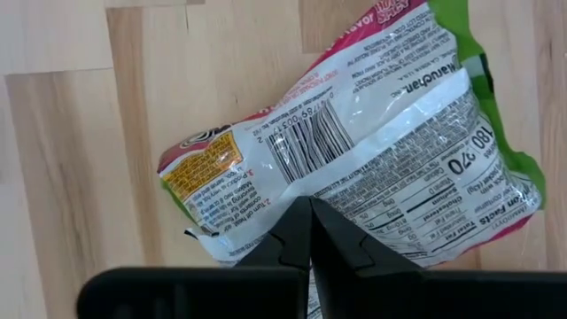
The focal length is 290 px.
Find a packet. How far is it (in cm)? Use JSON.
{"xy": [376, 140], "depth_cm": 10.2}
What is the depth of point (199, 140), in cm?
10.8
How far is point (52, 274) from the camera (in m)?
0.128
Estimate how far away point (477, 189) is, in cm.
10.3
